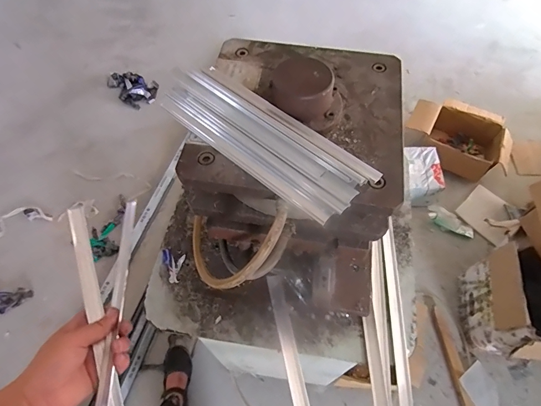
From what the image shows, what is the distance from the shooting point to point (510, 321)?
113.0 centimetres

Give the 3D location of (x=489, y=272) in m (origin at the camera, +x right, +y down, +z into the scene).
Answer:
(0.782, 0.248, 1.276)

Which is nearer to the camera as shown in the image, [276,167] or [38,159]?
[276,167]

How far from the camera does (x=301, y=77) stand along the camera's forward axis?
360 mm

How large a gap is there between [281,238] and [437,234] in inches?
54.13

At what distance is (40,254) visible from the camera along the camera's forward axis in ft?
5.143

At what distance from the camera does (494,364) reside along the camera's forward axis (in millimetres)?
1352

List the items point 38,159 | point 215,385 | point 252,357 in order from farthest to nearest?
1. point 38,159
2. point 215,385
3. point 252,357

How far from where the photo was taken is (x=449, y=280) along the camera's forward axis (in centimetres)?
159.1

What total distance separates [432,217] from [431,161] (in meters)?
0.248

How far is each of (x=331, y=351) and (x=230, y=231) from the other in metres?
0.243

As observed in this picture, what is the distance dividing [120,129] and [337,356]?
70.18 inches

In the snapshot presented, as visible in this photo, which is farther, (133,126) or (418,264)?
(133,126)

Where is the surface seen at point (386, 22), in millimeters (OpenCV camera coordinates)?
(779, -1209, 2400)

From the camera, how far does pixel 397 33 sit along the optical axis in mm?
2321

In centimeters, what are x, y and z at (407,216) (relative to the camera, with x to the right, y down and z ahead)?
(24.4, 2.4, 64.0)

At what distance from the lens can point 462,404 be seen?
1.255 m

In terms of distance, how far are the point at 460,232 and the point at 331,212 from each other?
1.472 meters

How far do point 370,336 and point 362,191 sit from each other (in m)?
0.285

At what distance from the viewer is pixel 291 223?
1.276ft

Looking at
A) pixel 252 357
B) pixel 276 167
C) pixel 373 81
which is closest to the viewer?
pixel 276 167

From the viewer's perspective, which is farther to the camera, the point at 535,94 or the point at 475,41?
the point at 475,41

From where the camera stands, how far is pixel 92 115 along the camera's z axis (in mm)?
1921
